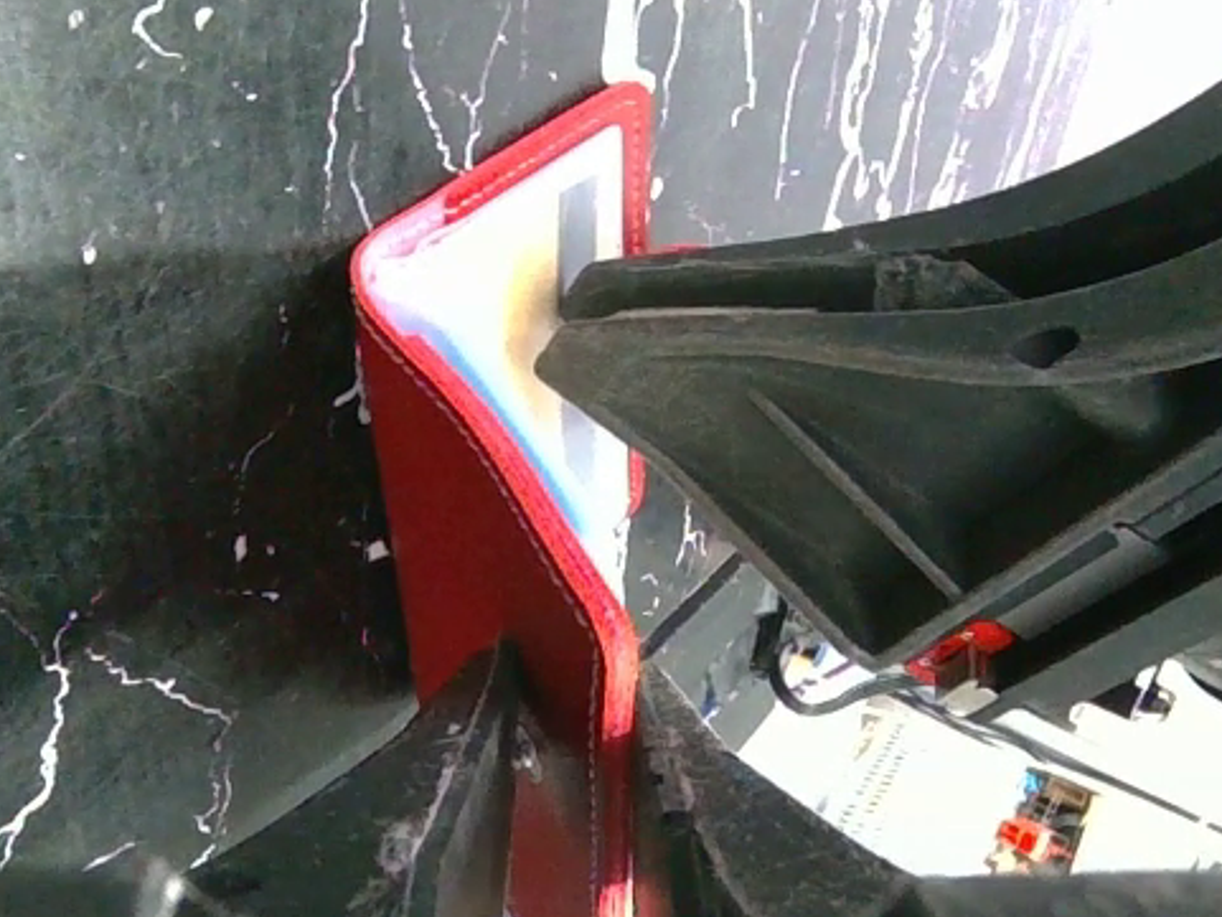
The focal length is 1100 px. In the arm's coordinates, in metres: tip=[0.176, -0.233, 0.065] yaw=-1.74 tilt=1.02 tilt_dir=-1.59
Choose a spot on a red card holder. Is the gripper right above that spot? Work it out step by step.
Red card holder: pixel (499, 577)
Going straight down, the gripper lands at: (442, 611)
Error right in the image ≈ 0.000 m
Error up in the image ≈ 0.012 m
Image right, in the arm's axes = (cos(yaw), sin(yaw)) = (cos(-1.74), sin(-1.74)) = (-0.168, -0.986)
Image up, in the arm's axes = (-sin(yaw), cos(yaw)) = (0.986, -0.168)
Move = error right * image right + error up * image up = 0.000 * (-0.168, -0.986) + 0.012 * (0.986, -0.168) = (0.012, -0.002) m
Goal = tip + move = (0.176, -0.233) + (0.012, -0.002) = (0.188, -0.235) m
Length of the move = sqrt(0.012^2 + (-0.002)^2) = 0.012 m
Lined up (within 0.02 m)? 0.012 < 0.02, so yes
